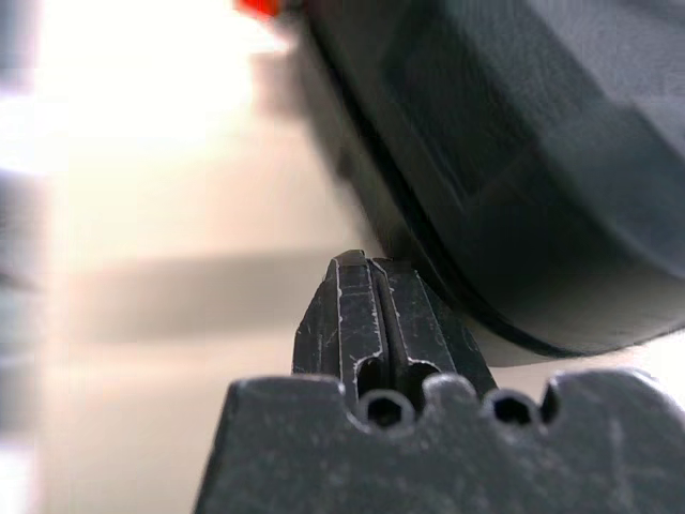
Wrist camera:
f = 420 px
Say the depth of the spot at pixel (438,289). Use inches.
3.4 inches
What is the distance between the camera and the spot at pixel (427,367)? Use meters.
0.061 meters
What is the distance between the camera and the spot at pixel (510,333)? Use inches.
3.1 inches
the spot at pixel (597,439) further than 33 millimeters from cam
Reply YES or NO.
YES
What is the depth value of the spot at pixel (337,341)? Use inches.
2.6 inches
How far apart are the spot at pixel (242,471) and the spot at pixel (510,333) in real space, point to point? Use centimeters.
5.6 centimeters
